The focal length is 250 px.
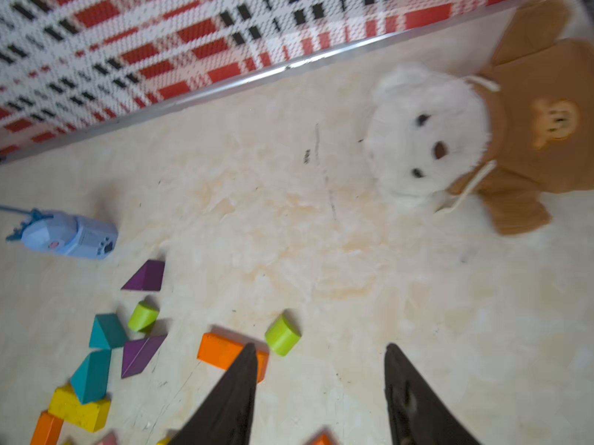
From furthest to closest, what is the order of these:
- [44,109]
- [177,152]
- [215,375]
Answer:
[44,109] → [177,152] → [215,375]

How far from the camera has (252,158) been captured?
39.1 cm

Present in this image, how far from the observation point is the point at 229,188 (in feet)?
1.277

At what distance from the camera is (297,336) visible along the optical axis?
29.4 cm

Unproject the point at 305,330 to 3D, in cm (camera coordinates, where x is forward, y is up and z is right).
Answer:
(29.9, -12.0, 1.1)

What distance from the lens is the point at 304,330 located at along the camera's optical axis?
299 millimetres

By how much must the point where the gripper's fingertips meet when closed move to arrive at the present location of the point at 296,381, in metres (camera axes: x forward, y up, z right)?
(0.193, -0.119, -0.008)

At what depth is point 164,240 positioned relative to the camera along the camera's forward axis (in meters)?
0.402

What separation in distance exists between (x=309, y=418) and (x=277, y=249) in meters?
0.182

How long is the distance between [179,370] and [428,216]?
0.364 meters

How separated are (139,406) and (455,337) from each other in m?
0.397

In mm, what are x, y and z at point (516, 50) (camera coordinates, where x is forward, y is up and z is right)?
(206, 142, 194)

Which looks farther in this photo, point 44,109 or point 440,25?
point 44,109

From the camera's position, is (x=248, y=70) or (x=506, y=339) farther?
(x=248, y=70)

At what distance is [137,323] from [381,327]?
1.063 ft

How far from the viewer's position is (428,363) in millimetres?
251

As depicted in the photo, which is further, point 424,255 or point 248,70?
point 248,70

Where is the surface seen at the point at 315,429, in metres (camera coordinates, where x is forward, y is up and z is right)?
(0.269, -0.207, 0.021)

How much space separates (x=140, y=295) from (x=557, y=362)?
0.506 metres

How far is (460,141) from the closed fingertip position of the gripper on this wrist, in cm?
20.7

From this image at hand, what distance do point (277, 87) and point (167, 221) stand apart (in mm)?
268

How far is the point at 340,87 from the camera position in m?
0.375

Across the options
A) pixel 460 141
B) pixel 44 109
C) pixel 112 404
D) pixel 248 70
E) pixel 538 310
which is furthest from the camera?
pixel 44 109

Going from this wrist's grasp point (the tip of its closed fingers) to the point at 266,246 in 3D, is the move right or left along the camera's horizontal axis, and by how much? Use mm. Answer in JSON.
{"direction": "left", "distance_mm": 47}

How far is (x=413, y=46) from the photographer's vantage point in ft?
1.159

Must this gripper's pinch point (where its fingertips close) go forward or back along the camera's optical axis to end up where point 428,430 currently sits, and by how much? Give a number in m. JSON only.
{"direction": "back", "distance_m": 0.035}

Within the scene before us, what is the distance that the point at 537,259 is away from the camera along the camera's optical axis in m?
0.242
